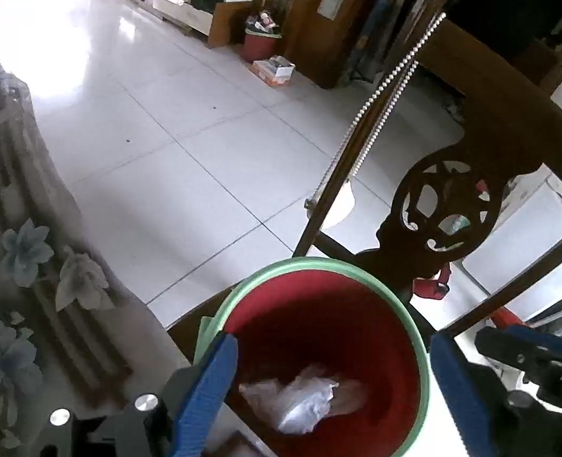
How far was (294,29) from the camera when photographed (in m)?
1.98

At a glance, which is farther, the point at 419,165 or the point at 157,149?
the point at 157,149

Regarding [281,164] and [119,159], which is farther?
[281,164]

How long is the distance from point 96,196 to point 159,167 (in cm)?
30.3

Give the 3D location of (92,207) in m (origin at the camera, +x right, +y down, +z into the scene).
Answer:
(-0.736, -0.092, 1.121)

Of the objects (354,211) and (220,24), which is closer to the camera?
(354,211)

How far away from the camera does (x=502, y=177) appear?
1.303ft

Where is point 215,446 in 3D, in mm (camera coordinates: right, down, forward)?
(-47, 133, 170)

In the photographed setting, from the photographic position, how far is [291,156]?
1577 millimetres

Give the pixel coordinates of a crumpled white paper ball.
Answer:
(307, 398)

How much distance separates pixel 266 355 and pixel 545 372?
403mm

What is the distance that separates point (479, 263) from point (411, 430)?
133.6 cm

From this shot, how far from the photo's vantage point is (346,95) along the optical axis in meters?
2.15

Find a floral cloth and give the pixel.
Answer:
(17, 256)

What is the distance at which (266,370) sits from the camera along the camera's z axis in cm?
45.5

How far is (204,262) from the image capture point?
43.59 inches

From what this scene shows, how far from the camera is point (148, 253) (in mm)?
1073

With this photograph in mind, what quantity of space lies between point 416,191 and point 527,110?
223 millimetres

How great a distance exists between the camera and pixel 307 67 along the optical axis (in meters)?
2.10
